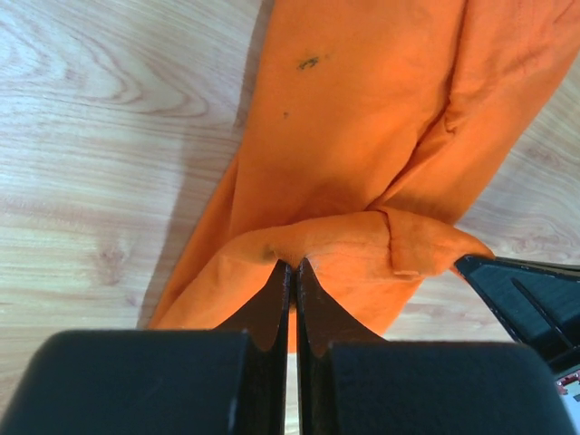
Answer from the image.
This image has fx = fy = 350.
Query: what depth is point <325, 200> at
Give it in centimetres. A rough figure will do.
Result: The depth is 21cm.
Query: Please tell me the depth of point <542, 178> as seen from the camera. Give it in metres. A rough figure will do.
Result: It's 0.31m away.
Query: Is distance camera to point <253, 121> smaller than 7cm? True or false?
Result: false
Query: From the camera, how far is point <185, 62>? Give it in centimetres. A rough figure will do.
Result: Looks like 15cm.
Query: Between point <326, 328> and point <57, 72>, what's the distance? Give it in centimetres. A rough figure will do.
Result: 14cm
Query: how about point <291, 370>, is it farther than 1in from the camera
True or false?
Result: true
